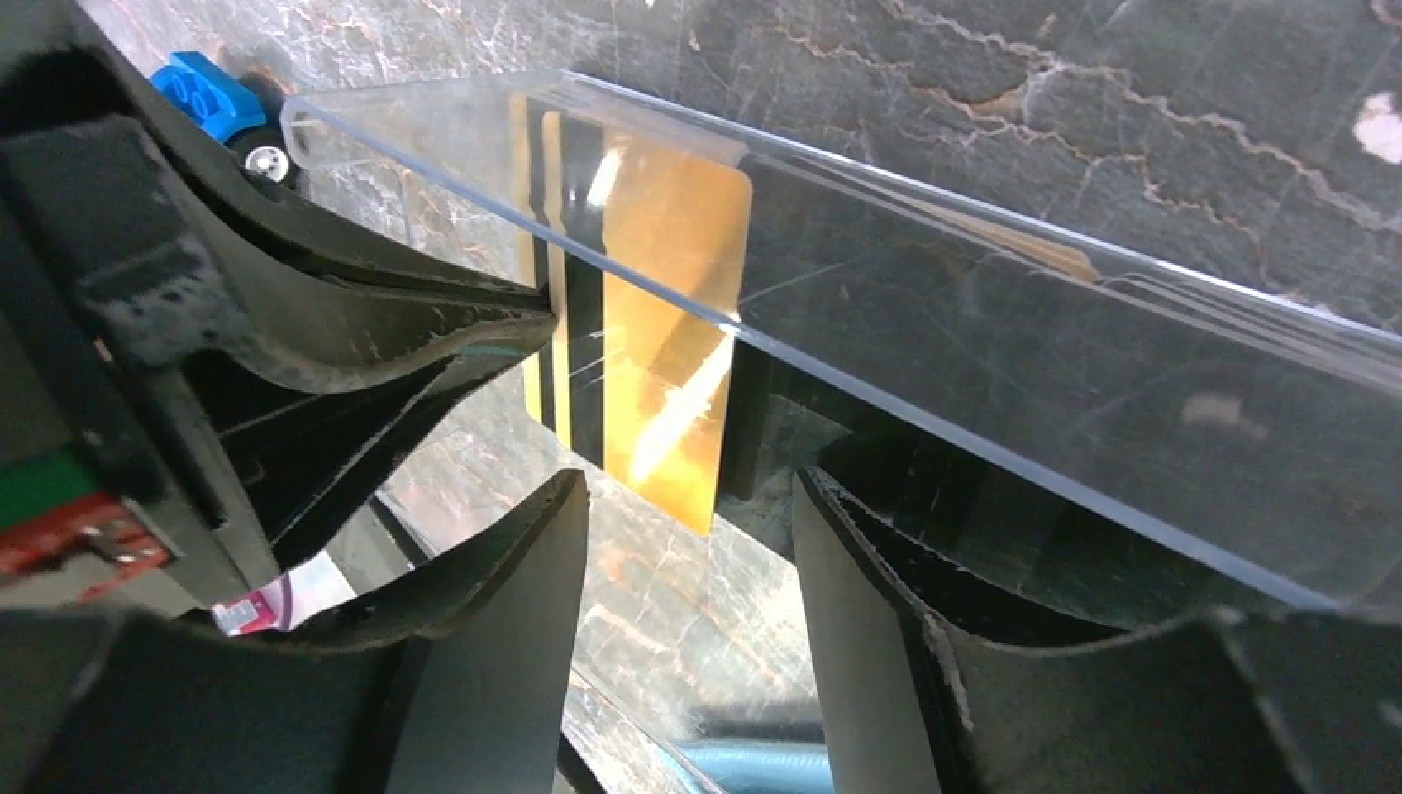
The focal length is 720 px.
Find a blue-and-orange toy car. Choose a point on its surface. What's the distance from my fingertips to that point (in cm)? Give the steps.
Where the fingertips would meet: pixel (692, 482), depth ≈ 14.9 cm
Blue-and-orange toy car: pixel (212, 98), depth ≈ 25.3 cm
Forward = object depth − fingertip depth = 25.3 − 14.9 = 10.4 cm
Right of the fingertips ≈ -17.3 cm
Down from the fingertips ≈ -12.5 cm
Straight-line distance = √(forward² + right² + down²) = √(10.4² + (-17.3)² + (-12.5)²) = 23.7 cm
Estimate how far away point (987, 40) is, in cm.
10.6
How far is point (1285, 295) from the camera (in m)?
0.10
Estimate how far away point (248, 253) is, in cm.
8.3
